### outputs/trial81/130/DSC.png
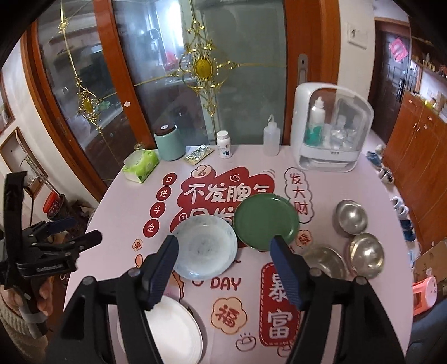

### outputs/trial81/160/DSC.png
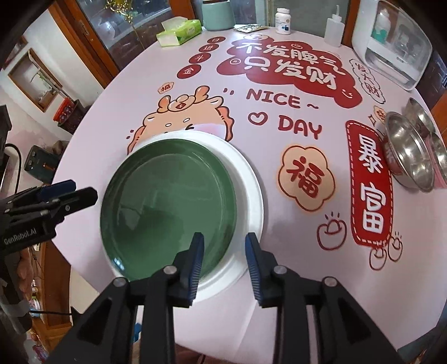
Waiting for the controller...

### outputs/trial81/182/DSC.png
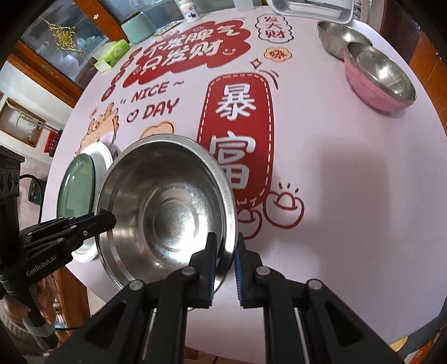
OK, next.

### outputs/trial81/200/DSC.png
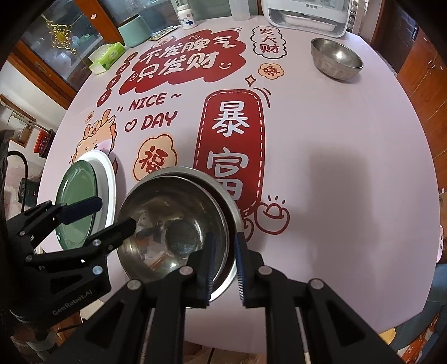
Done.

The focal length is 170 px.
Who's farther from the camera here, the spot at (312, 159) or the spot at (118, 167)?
The spot at (118, 167), it's more distant.

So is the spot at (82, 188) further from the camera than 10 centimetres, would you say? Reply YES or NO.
YES

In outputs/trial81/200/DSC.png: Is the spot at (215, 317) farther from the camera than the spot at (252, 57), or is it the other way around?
Farther: the spot at (252, 57)

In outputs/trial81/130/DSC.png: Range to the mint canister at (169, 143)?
That's 61.9 centimetres.

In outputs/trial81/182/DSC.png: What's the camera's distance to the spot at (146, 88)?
Close to 27.9 centimetres.

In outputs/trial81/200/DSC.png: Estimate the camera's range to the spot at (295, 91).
I'd estimate 23.7 centimetres.

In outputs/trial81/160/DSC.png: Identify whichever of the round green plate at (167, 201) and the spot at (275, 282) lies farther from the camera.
Farther: the round green plate at (167, 201)

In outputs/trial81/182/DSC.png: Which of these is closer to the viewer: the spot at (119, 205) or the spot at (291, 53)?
It looks like the spot at (119, 205) is nearer.

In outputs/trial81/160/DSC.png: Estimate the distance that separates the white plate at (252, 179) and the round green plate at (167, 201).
They're about 9.8 centimetres apart.

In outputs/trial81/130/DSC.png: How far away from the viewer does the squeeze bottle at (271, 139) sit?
Estimated at 57.7 centimetres.

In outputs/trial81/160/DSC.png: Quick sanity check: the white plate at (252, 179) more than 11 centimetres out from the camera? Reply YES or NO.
YES

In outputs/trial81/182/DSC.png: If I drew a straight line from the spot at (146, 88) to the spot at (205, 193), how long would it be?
My estimate is 28.4 centimetres.

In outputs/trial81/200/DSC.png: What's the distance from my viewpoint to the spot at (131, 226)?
13.8 centimetres or so.

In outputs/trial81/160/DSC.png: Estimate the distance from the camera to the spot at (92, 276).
Close to 19.6 centimetres.

